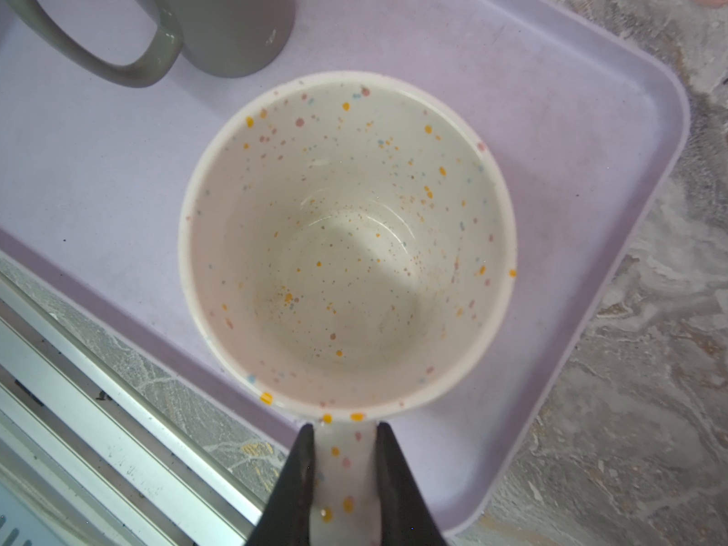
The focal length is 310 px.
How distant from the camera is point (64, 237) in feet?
0.580

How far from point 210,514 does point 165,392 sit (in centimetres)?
7.3

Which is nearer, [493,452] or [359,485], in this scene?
[359,485]

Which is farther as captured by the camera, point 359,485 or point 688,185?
point 688,185

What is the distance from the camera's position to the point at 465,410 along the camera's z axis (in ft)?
0.586

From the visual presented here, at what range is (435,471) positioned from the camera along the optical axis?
17.8cm

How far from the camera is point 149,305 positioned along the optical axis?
0.177 m

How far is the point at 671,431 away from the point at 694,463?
20 millimetres

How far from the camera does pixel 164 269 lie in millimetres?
178

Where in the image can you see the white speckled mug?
[346, 246]

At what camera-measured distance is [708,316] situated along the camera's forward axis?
18.4cm

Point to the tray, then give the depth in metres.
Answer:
(71,189), 0.177 metres

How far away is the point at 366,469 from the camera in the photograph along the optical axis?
0.075 metres

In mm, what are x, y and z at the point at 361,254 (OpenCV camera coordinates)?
(-2, -9, 162)

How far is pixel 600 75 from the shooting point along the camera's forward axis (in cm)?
18.1

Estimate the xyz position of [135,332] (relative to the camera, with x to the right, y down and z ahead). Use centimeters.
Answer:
(-13.5, 3.3, 17.3)

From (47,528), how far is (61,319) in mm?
118

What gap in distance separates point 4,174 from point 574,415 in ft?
1.203
